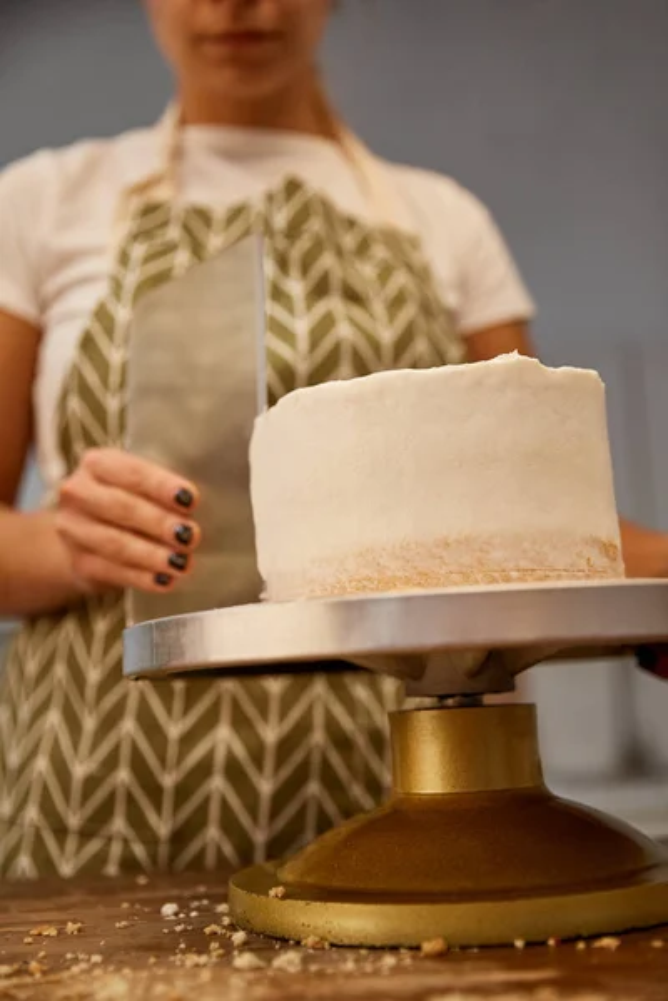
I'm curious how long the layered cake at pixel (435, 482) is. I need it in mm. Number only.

175

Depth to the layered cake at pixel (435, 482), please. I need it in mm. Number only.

918

